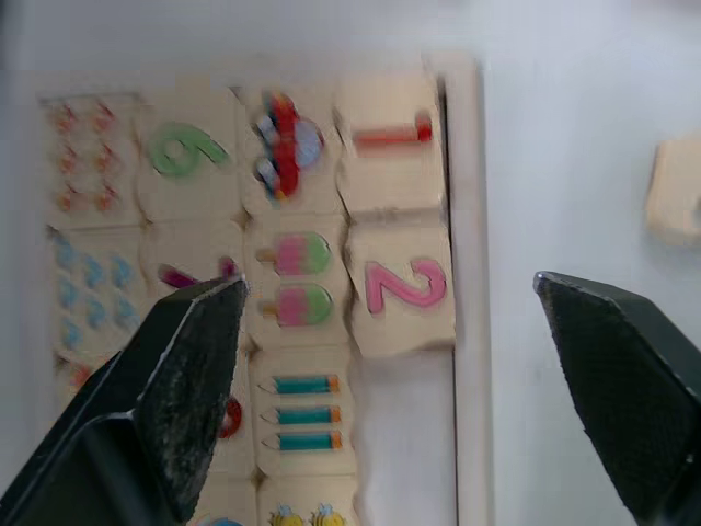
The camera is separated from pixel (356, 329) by 11.8 cm.
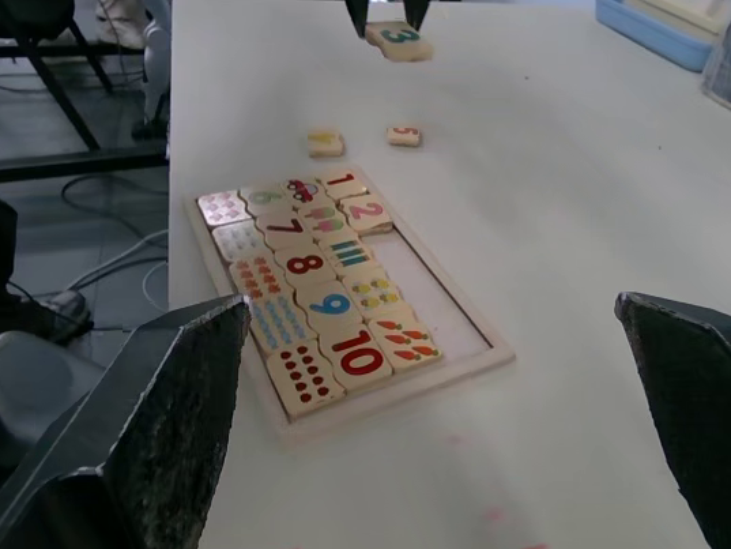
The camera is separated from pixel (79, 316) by 124.0 cm.
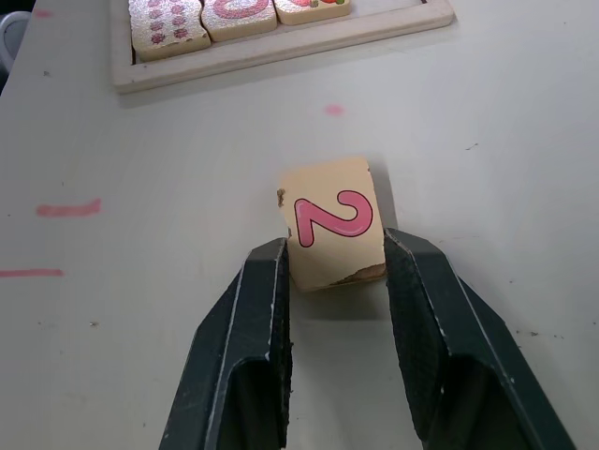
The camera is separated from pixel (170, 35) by 13.6 cm.
